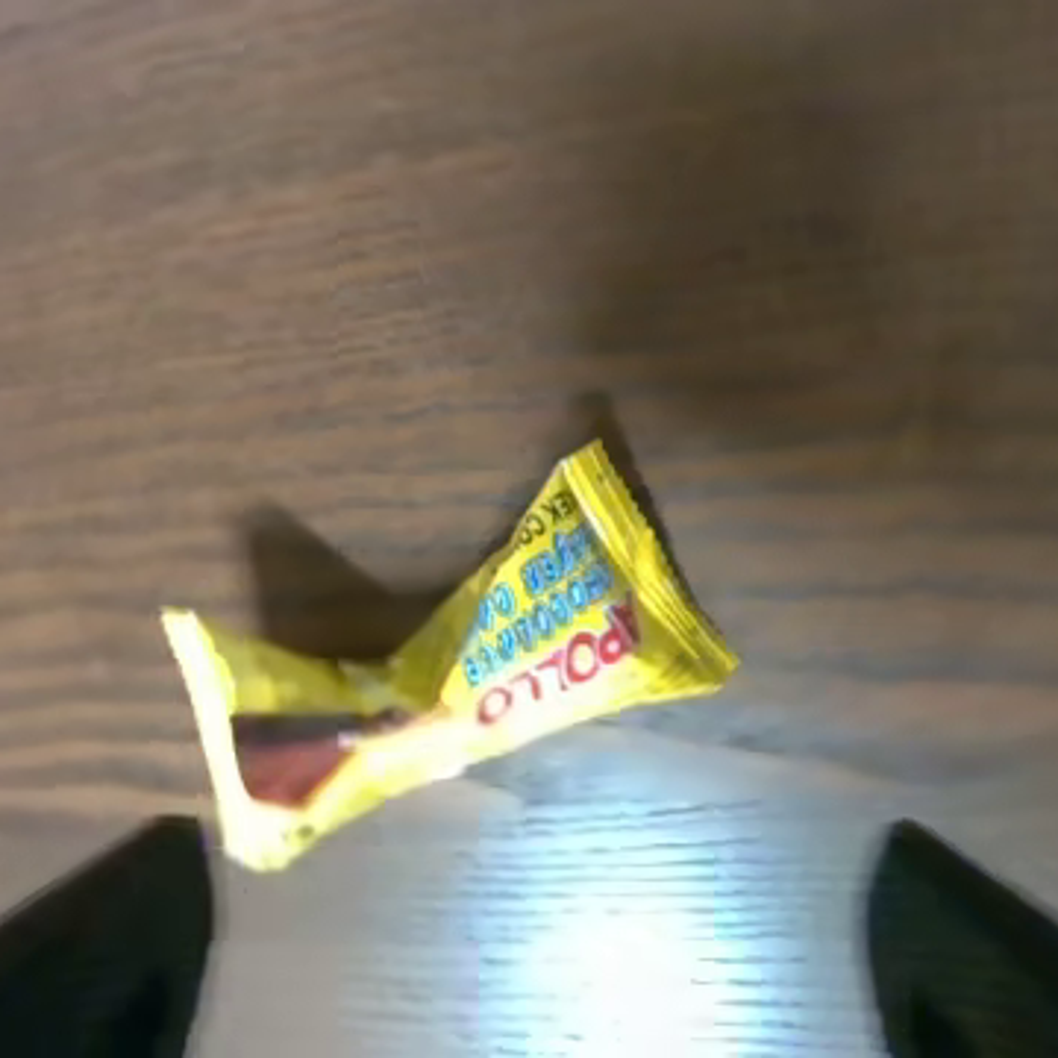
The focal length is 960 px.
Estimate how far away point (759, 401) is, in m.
0.191
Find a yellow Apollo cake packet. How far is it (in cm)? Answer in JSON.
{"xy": [568, 636], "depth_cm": 17.2}
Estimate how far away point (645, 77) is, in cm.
19.5
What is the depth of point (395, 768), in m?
0.181
